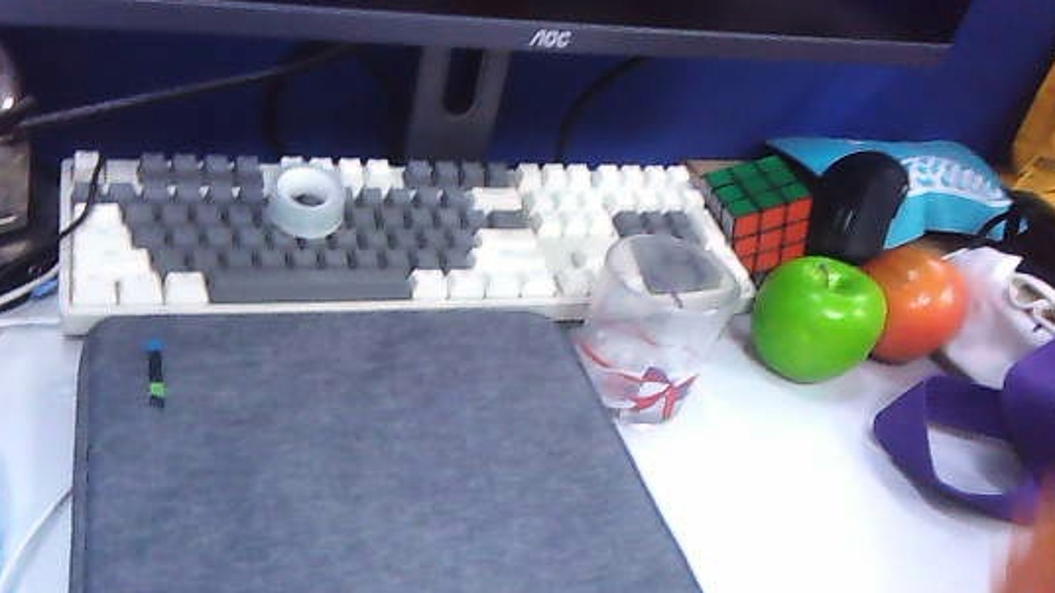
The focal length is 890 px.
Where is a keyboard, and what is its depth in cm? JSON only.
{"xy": [184, 231], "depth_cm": 52.3}
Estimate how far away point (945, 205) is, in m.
0.704
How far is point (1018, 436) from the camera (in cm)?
54.4
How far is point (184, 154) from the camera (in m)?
0.605
